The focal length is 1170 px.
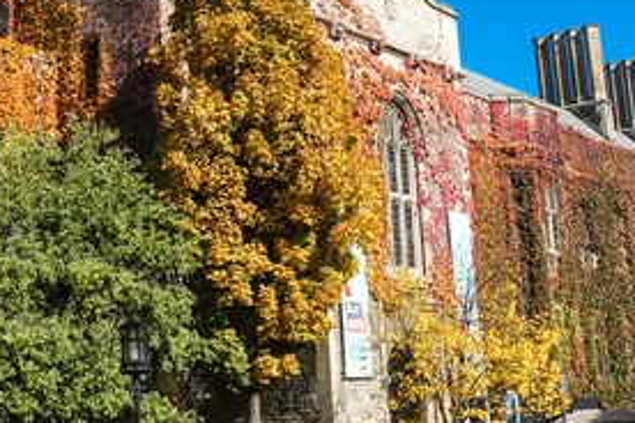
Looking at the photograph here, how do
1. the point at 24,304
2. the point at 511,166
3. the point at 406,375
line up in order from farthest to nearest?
the point at 511,166 → the point at 406,375 → the point at 24,304

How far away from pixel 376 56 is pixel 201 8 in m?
5.54

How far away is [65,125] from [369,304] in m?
7.78

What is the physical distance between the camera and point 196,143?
71.8 feet

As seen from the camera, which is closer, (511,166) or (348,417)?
(348,417)

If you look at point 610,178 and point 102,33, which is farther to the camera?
point 610,178

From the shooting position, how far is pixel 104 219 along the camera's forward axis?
20.1 m

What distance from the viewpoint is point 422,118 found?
2809 cm

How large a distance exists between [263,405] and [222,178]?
4.89m

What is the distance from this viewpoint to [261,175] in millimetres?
21893

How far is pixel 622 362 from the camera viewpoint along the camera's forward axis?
38.5 m

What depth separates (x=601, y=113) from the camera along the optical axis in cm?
5072

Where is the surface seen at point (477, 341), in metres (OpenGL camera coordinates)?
(2.96, -2.39, -21.83)

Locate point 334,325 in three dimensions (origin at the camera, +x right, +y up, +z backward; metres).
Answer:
(0.34, -2.21, -22.99)

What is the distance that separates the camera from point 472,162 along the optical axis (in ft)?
109

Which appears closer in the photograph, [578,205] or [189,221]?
[189,221]

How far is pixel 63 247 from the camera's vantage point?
19.7 m

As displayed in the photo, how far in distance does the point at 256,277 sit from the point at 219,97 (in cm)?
345

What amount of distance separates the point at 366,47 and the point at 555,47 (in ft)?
92.2

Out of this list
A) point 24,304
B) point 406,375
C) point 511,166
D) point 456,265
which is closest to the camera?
point 24,304

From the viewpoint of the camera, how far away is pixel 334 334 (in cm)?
2294

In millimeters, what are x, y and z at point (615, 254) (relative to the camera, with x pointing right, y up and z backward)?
(9971, -1413, -39224)

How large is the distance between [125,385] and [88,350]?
1.17 metres
